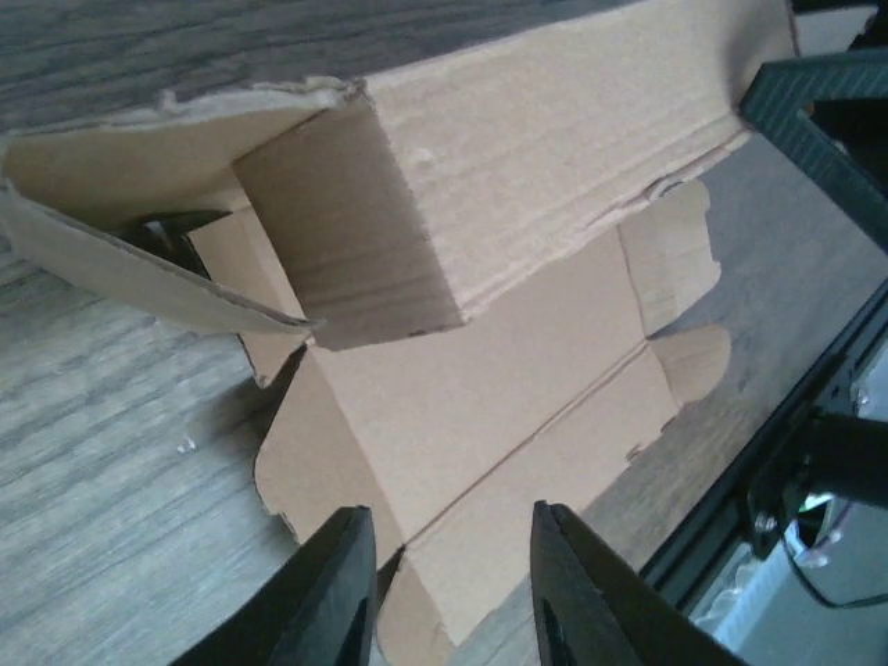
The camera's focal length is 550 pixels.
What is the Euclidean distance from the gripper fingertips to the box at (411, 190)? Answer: 0.062 m
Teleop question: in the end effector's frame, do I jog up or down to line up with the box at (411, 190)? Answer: up
